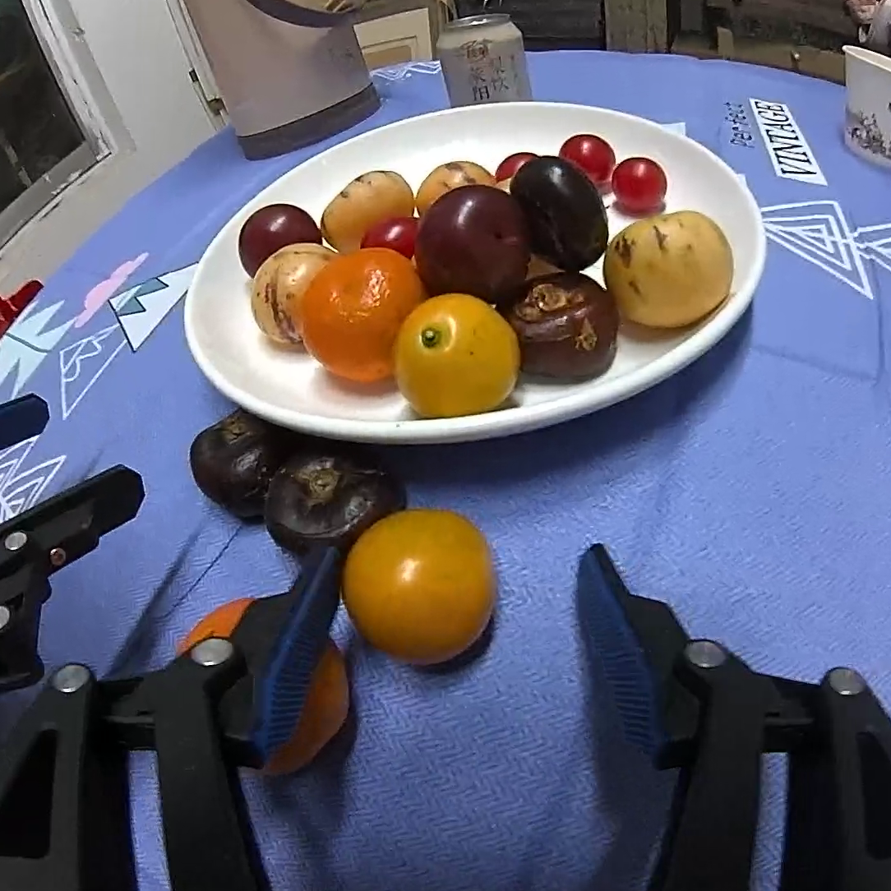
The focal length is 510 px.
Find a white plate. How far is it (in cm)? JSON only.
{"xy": [745, 274], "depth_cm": 14.3}
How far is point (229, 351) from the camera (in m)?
0.187
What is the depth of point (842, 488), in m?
0.125
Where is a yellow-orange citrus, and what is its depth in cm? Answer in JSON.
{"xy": [418, 584], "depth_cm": 10.7}
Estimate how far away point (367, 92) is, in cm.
42.5
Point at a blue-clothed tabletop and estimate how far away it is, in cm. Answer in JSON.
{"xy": [875, 505], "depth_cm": 11.8}
